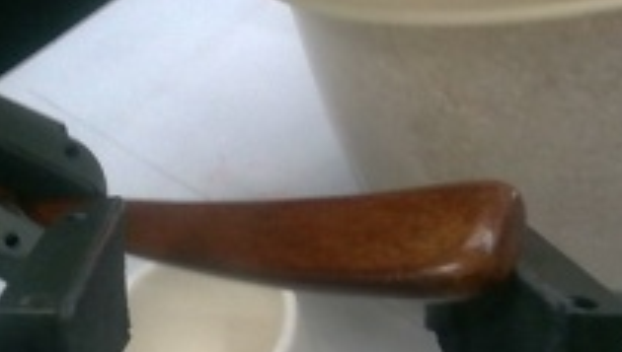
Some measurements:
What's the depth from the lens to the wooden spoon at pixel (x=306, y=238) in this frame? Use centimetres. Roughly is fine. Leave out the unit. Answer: 9
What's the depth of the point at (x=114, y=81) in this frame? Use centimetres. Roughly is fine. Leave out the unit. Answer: 44
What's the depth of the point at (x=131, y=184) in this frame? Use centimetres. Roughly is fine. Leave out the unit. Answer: 35
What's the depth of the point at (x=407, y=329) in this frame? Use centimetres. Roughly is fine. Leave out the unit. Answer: 24
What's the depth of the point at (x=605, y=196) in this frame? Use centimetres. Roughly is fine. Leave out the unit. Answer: 18
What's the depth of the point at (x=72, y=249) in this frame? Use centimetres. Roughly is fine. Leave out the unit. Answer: 8
